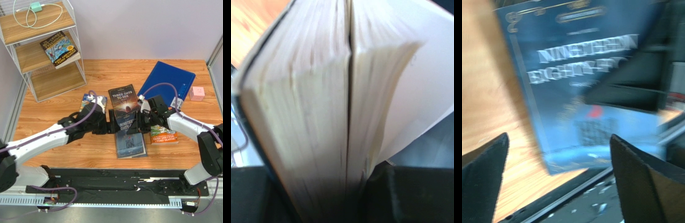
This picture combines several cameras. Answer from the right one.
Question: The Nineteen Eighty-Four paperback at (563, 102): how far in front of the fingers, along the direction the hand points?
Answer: ~8.0 cm

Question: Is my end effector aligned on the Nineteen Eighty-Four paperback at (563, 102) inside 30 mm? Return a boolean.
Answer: false

